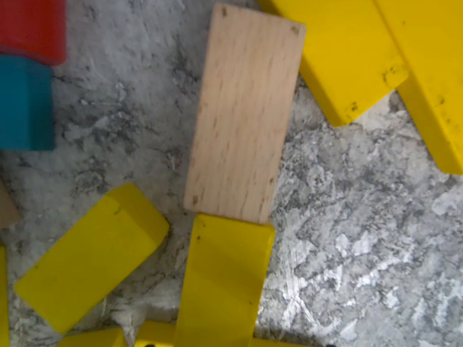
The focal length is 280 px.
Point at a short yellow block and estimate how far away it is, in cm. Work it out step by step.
Pixel: (115, 236)
Opposite edges: (68, 231), (118, 283)
Span in the image = √((118 - 68)² + (283 - 231)²) = 72 px
Physical span ≈ 2.4 cm
Depth = focal length × physical span / span in the image = 280 × 2.4 / 72 = 9.3 cm
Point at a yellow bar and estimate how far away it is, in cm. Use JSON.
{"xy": [459, 96], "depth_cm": 10.1}
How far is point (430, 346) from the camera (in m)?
0.138
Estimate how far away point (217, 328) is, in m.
0.105
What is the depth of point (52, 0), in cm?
8.7
